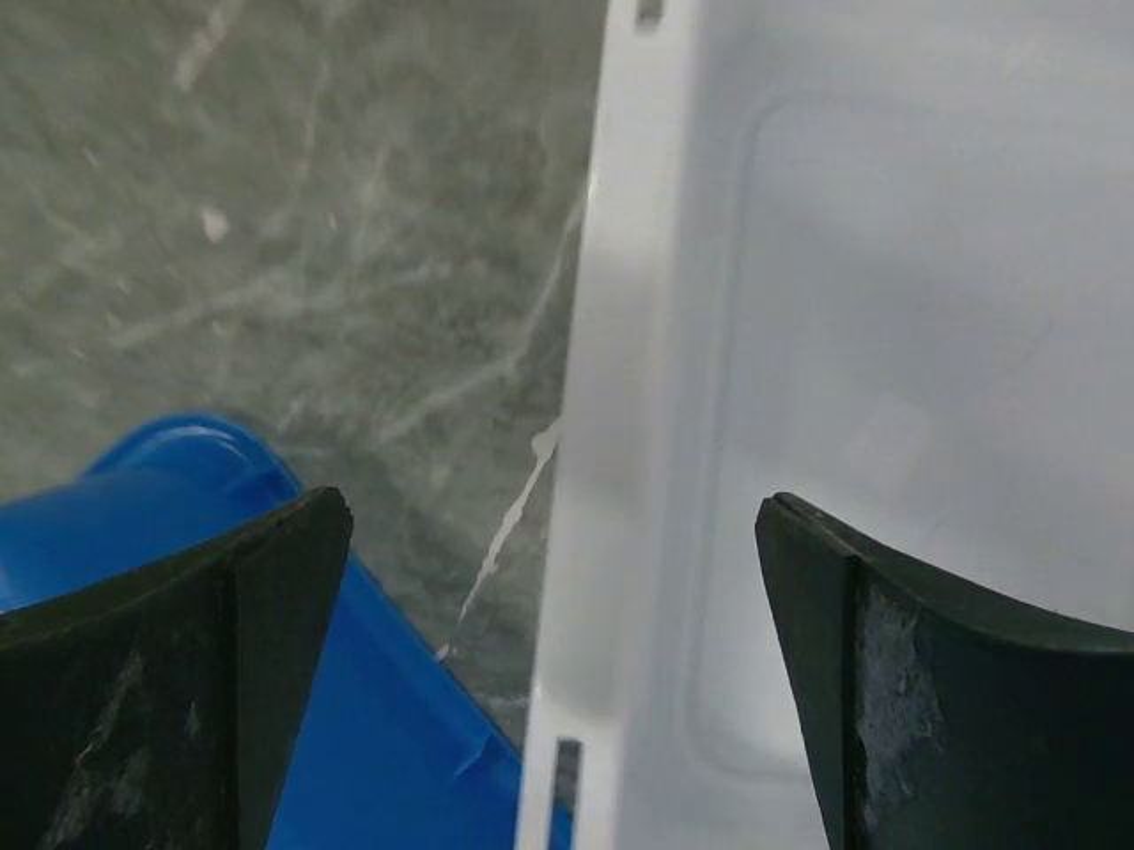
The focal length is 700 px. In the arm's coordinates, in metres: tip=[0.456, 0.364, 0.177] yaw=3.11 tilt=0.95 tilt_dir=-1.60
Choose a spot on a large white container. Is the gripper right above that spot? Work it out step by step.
Large white container: pixel (856, 296)
Going straight down, the gripper lands at: (568, 495)
Offset right in the picture ≈ 0.125 m
Offset up in the picture ≈ 0.084 m
Picture right, in the arm's axes = (cos(yaw), sin(yaw)) = (cos(3.11), sin(3.11)) = (-1.000, 0.032)
Picture up, in the arm's axes = (-sin(yaw), cos(yaw)) = (-0.032, -1.000)
Move = offset right · picture right + offset up · picture up = 0.125 · (-1.000, 0.032) + 0.084 · (-0.032, -1.000) = (-0.128, -0.080) m
Target = tip + move = (0.456, 0.364) + (-0.128, -0.080) = (0.328, 0.284) m
Distance to move = √((-0.128)² + (-0.080)²) = 0.151 m
Lined up (within 0.02 m)? 0.151 ≥ 0.02, so no
